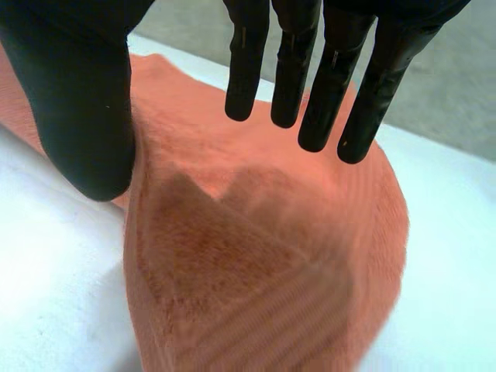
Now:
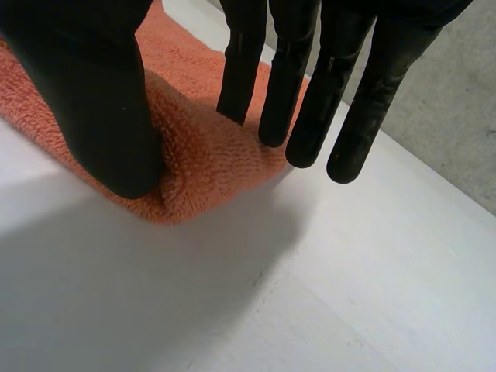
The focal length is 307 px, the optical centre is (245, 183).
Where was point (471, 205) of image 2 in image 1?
[422, 142]
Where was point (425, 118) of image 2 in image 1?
[354, 76]
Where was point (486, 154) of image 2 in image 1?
[419, 91]
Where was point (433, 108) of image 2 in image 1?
[358, 64]
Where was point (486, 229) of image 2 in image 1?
[437, 160]
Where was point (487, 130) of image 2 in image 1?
[412, 69]
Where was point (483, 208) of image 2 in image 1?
[435, 141]
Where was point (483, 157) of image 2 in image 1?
[418, 95]
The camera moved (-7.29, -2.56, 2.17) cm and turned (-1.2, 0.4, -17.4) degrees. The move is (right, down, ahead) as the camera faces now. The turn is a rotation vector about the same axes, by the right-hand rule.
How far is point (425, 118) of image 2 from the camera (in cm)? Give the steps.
Match in image 1: (354, 76)
Lens distortion: small
With the camera's turn undone = (354, 76) rotated by (1.2, -0.4, 17.4) degrees = (380, 107)
Shift in x = 380 - 425 = -45 px
Pixels from centre = 380 - 245 = 135 px
Depth = (focal length * move right - pixels from centre * move ahead) / shift = (307 * (-7.29) - 135 * 2.17) / (-45) = (-2238.03 - 292.95) / (-45) = -2530.98 / (-45) = 56.2 cm
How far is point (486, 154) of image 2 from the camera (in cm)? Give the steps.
Match in image 1: (419, 91)
Lens distortion: small
With the camera's turn undone = (419, 91) rotated by (1.2, -0.4, 17.4) degrees = (437, 141)
Shift in x = 437 - 486 = -49 px
Pixels from centre = 437 - 245 = 192 px
Depth = (focal length * move right - pixels from centre * move ahead) / shift = (307 * (-7.29) - 192 * 2.17) / (-49) = (-2238.03 - 416.64) / (-49) = -2654.67 / (-49) = 54.2 cm
